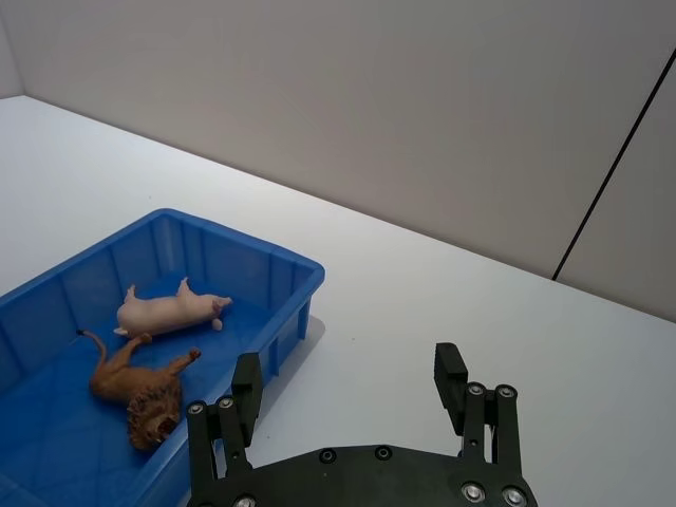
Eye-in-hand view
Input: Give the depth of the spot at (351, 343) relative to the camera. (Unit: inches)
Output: 15.0 inches
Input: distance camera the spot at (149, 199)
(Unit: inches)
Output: 21.4 inches
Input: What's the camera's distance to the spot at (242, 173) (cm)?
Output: 63.3 centimeters
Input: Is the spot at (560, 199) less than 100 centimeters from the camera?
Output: yep
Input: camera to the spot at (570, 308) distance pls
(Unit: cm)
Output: 45.7 centimeters
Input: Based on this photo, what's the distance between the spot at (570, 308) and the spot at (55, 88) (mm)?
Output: 895 millimeters
